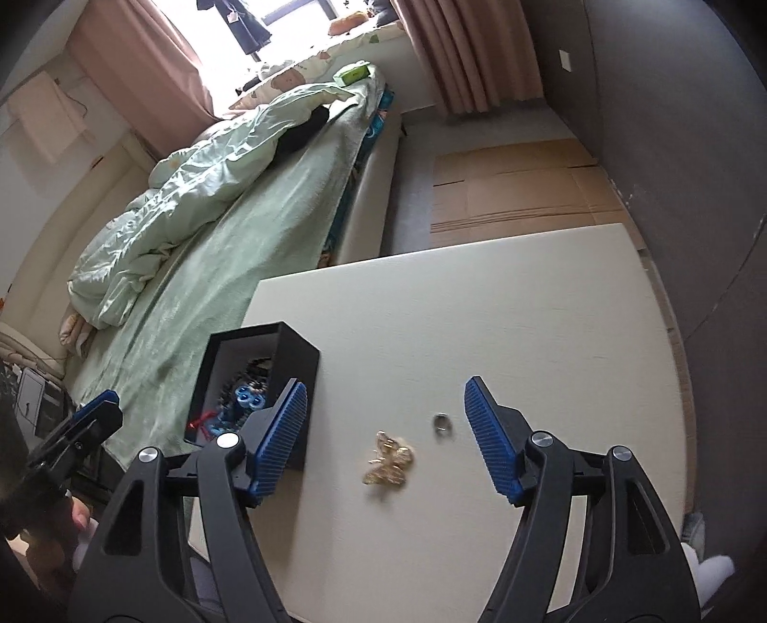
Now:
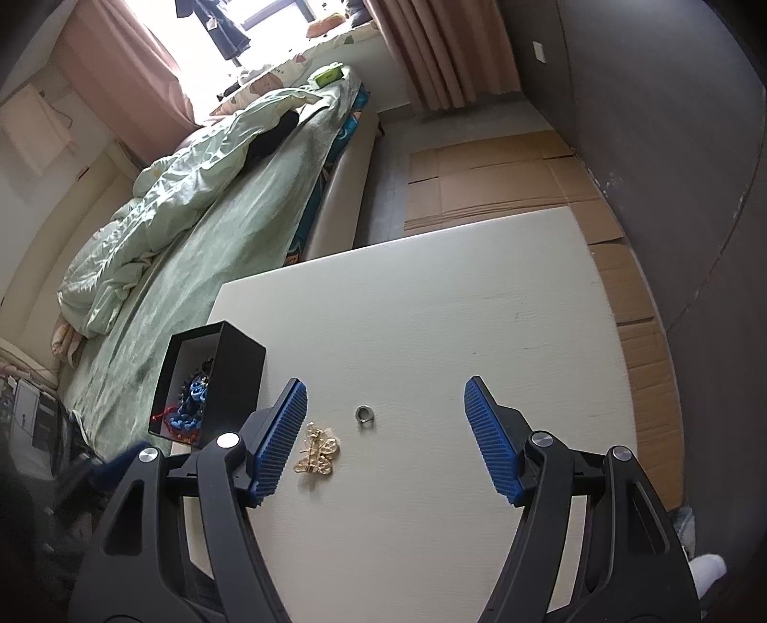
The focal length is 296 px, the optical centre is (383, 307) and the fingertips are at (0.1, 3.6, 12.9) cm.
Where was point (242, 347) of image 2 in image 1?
[298, 351]
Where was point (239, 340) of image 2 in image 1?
[296, 343]
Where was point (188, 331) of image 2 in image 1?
[232, 331]
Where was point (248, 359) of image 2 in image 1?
[303, 364]
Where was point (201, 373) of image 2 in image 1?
[245, 376]
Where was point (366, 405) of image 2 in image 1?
[443, 413]
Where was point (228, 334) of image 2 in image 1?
[286, 336]
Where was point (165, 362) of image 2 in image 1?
[203, 363]
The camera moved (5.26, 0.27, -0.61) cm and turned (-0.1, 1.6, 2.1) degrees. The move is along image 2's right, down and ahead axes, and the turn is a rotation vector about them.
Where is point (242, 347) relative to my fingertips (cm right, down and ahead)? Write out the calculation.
Same point in image 1: (298, 351)
Lens distortion: too large to triangulate
Depth by eye ≈ 25.0 cm
Right of the camera ≈ -13.1 cm
Down from the camera ≈ 3.7 cm
From the fingertips = (right, down, depth) - fingertips = (-13.1, 3.7, 25.0) - (0.1, 3.6, 12.9) = (-13.2, 0.1, 12.1) cm
Would the fingertips close on that exact spot? no
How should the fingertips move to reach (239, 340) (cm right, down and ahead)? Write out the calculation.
Same point in image 1: (296, 343)
Lens distortion: too large to triangulate
Depth by eye ≈ 24.9 cm
Right of the camera ≈ -13.3 cm
Down from the camera ≈ 3.1 cm
From the fingertips = (right, down, depth) - fingertips = (-13.3, 3.1, 24.9) - (0.1, 3.6, 12.9) = (-13.4, -0.5, 12.0) cm
Would the fingertips close on that exact spot? no
